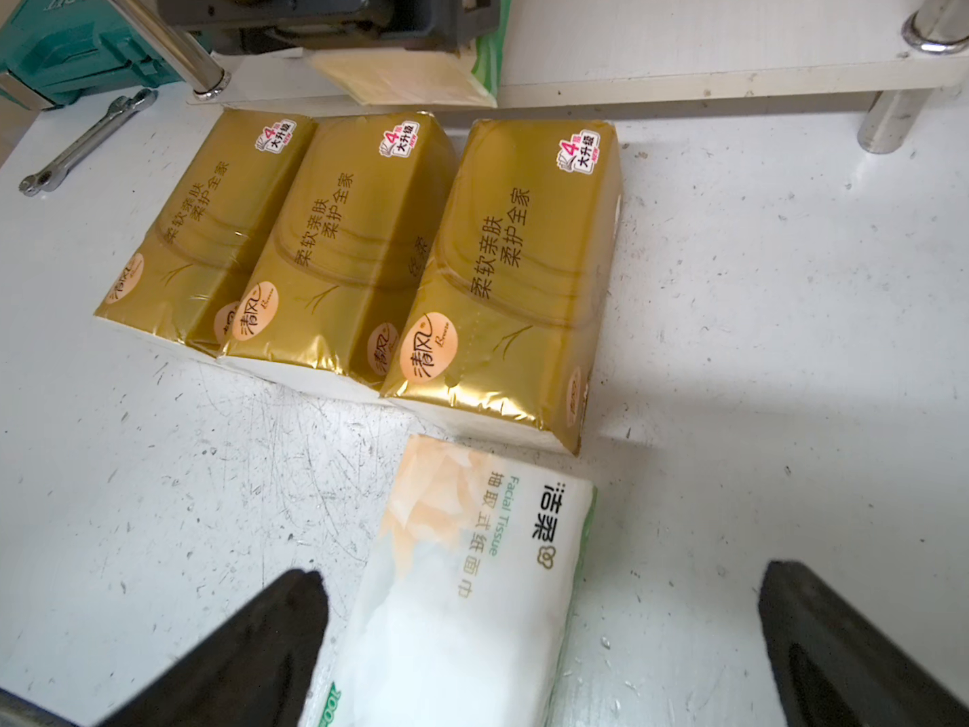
the white tissue pack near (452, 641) relative offset (hand frame) = Left: 3.3 centimeters, then down: 9.4 centimeters, then forward: 4.9 centimeters.
